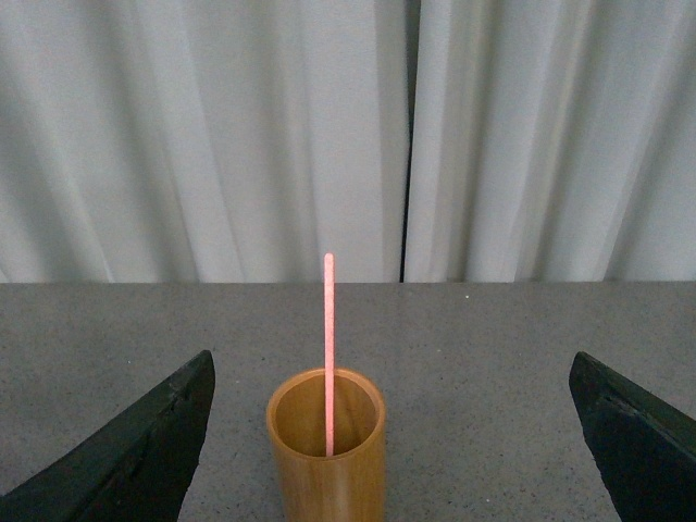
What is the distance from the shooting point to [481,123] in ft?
1.874

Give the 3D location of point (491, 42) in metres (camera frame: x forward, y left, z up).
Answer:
(0.518, -0.172, 0.270)

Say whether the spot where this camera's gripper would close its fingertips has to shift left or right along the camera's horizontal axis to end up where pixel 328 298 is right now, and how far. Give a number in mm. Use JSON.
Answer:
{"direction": "left", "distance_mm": 22}

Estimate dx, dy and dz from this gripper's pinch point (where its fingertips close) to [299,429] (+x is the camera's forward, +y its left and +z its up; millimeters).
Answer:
(223, 44, -99)

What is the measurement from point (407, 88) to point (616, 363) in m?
0.413

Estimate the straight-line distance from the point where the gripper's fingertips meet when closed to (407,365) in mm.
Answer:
424

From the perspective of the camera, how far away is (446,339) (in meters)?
0.549

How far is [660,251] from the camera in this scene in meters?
0.645

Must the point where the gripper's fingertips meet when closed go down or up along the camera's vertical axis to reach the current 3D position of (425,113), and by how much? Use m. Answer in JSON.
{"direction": "up", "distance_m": 0.211}

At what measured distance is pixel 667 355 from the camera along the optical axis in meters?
0.514

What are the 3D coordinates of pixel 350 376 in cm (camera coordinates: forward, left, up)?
(31.5, -0.2, -8.0)

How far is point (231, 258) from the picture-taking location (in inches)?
26.02

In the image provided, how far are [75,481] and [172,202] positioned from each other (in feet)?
2.103

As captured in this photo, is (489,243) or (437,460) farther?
(489,243)

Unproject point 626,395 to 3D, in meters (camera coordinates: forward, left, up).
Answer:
(0.082, -0.053, -0.025)

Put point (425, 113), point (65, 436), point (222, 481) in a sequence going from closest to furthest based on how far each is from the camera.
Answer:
point (222, 481), point (65, 436), point (425, 113)

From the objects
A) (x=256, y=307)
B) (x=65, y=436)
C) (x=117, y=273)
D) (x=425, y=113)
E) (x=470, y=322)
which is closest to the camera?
(x=65, y=436)

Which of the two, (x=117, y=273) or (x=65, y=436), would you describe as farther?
(x=117, y=273)

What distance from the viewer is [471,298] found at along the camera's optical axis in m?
0.630

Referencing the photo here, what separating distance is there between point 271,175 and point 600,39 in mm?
442

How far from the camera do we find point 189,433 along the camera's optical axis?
87 mm

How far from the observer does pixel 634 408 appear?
0.079 metres

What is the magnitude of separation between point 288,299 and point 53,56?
41.8 cm

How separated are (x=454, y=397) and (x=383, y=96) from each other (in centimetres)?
35.8

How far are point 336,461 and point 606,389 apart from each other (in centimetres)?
20.0

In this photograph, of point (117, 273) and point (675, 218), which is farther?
point (117, 273)

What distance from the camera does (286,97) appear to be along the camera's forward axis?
55.3 centimetres
